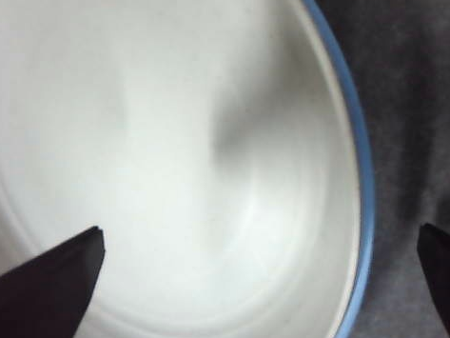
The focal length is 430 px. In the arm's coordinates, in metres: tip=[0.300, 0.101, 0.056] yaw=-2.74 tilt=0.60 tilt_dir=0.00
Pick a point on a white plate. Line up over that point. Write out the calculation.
White plate: at (140, 99)
Going straight down, the gripper lands at: (298, 217)
Offset right in the picture ≈ -0.067 m
Offset up in the picture ≈ 0.036 m
Picture right, in the arm's axes = (cos(yaw), sin(yaw)) = (cos(-2.74), sin(-2.74)) = (-0.920, -0.391)
Picture up, in the arm's axes = (-sin(yaw), cos(yaw)) = (0.391, -0.920)
Move = offset right × picture right + offset up × picture up = -0.067 × (-0.920, -0.391) + 0.036 × (0.391, -0.920) = (0.076, -0.007) m
New position = tip + move = (0.300, 0.101) + (0.076, -0.007) = (0.376, 0.094) m
Length of the move = √(0.076² + (-0.007)²) = 0.076 m
Lined up before the move (within 0.02 m)? 0.076 ≥ 0.02, so no
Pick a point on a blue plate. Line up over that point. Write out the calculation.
Blue plate: at (360, 148)
Going straight down, the gripper lands at: (298, 217)
Offset right in the picture ≈ 0.021 m
Offset up in the picture ≈ 0.026 m
Picture right, in the arm's axes = (cos(yaw), sin(yaw)) = (cos(-2.74), sin(-2.74)) = (-0.920, -0.391)
Picture up, in the arm's axes = (-sin(yaw), cos(yaw)) = (0.391, -0.920)
Move = offset right × picture right + offset up × picture up = 0.021 × (-0.920, -0.391) + 0.026 × (0.391, -0.920) = (-0.009, -0.032) m
New position = tip + move = (0.300, 0.101) + (-0.009, -0.032) = (0.291, 0.069) m
Length of the move = √((-0.009)² + (-0.032)²) = 0.033 m
Lined up before the move (within 0.02 m)? 0.033 ≥ 0.02, so no
